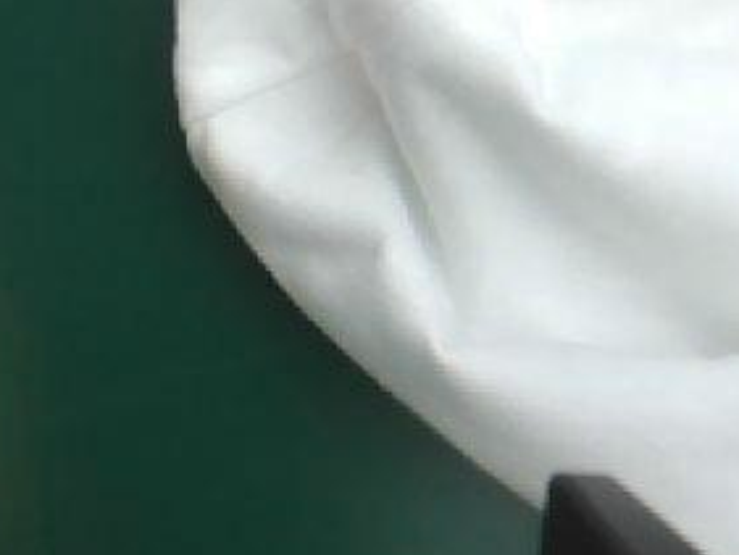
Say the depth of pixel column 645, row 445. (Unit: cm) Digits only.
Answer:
23.4
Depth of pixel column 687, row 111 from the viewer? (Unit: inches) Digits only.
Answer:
9.0
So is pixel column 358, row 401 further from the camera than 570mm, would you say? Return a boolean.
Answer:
false
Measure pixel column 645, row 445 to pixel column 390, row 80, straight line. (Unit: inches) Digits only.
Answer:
3.1
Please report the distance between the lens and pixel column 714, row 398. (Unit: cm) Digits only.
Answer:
23.5
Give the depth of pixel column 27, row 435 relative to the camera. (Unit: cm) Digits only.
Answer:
23.3
